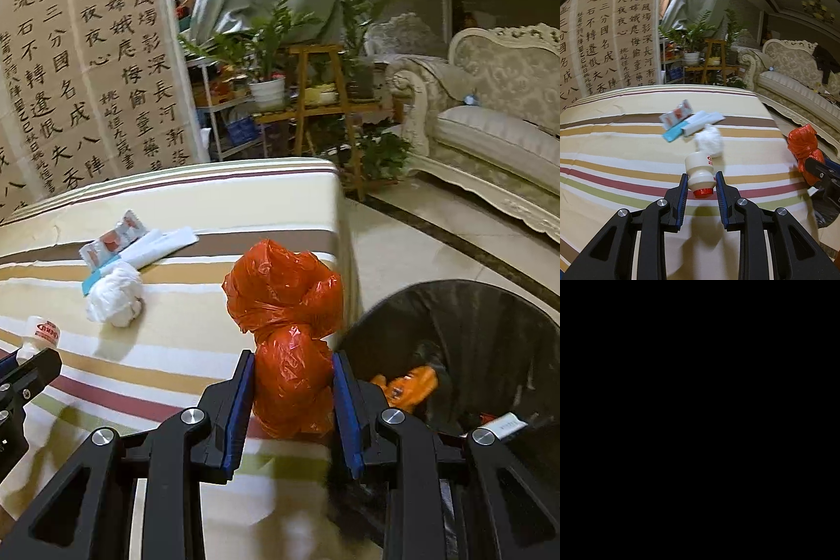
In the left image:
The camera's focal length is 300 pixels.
**I want to know how far the crumpled orange plastic bag at pixel (289, 332) is from the camera. (in millimetres) A rough figure will do. Number only.**
118

**I want to know how far the spot at (454, 408) is from the camera. (in millimetres) A rough figure will do. Number only.**
266

**I want to know how far the spot at (241, 183) is from the camera. (in millimetres) A rough figure will do. Number only.**
343

**I want to know how far the spot at (42, 217) is from the camera. (in millimetres) A rough figure will do. Number only.**
409

